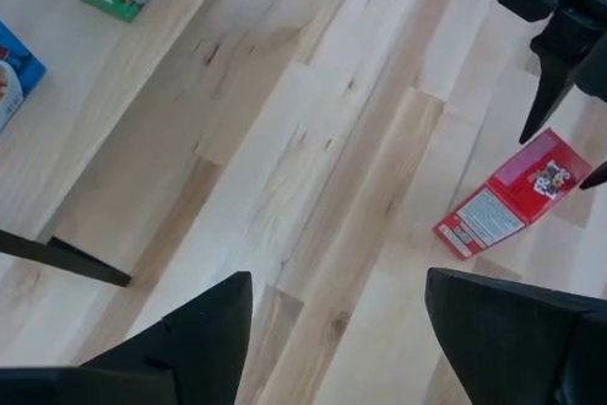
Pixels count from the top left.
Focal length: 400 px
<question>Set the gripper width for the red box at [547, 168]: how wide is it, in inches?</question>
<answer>My estimate is 1.7 inches.</answer>
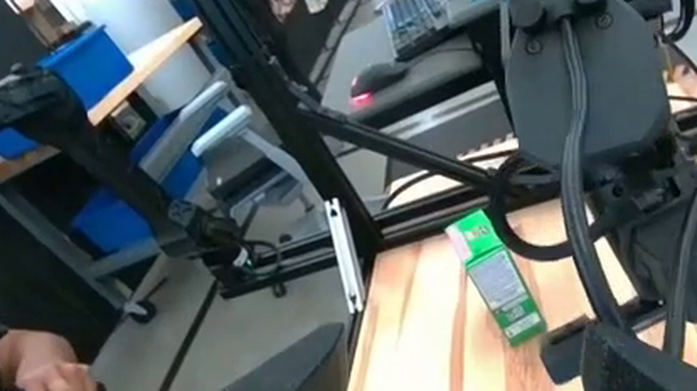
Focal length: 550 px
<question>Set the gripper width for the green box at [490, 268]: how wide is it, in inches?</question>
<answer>My estimate is 1.6 inches.</answer>
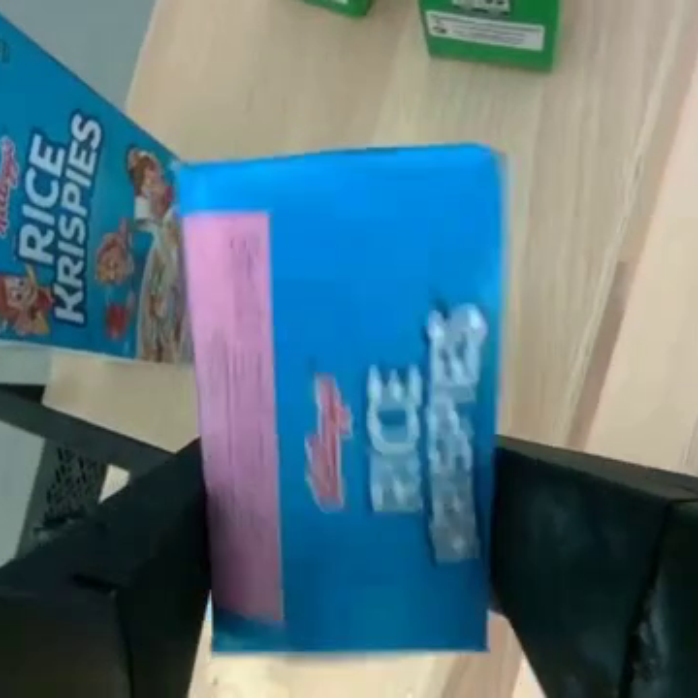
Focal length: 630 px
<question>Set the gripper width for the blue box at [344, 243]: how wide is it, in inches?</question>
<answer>My estimate is 1.5 inches.</answer>
